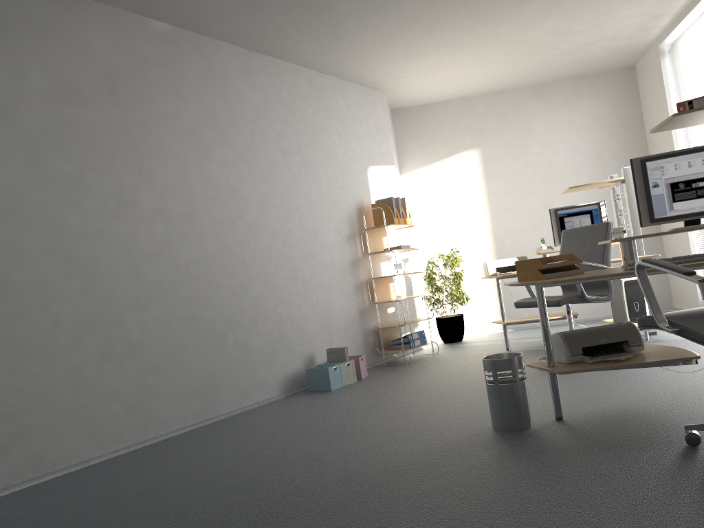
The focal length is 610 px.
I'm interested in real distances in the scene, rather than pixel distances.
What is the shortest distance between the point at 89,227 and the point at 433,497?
2750mm

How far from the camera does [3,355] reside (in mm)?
3360

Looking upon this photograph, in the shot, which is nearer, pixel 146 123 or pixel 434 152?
pixel 146 123

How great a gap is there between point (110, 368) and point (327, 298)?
2293 millimetres

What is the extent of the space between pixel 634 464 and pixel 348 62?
4.64 metres

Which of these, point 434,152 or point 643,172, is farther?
point 434,152

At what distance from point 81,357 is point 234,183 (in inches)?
73.5

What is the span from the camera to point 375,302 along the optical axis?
6155 millimetres

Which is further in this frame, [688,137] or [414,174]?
[414,174]

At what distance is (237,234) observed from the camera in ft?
16.1

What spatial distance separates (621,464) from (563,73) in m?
5.99

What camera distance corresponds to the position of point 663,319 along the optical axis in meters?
2.39

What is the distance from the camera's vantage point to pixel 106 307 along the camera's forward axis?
3893 millimetres

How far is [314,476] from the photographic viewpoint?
9.18ft

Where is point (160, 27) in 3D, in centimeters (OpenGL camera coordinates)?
(-143, 176, -455)

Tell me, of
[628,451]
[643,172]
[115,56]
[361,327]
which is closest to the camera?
[628,451]

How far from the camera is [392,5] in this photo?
15.8ft

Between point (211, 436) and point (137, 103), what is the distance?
2354 millimetres

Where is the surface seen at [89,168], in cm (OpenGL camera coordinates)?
(-169, 62, -393)

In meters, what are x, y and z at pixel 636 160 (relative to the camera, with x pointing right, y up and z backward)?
(1.54, 0.56, -3.29)

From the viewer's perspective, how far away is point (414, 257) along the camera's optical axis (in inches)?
307

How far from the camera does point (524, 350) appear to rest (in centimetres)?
578

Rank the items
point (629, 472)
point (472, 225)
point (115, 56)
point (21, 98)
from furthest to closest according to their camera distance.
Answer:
point (472, 225) → point (115, 56) → point (21, 98) → point (629, 472)
